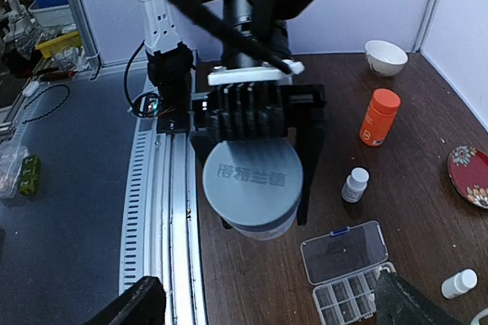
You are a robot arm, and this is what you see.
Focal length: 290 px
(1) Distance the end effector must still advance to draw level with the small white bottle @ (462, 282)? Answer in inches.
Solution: 5.4 in
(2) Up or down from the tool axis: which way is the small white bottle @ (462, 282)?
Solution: down
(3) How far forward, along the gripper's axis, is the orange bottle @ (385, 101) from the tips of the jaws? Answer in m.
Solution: 0.396 m
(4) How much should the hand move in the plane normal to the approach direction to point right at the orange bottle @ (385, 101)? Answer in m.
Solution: 0.208 m right, 0.038 m down
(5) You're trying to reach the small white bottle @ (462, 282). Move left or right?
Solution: right
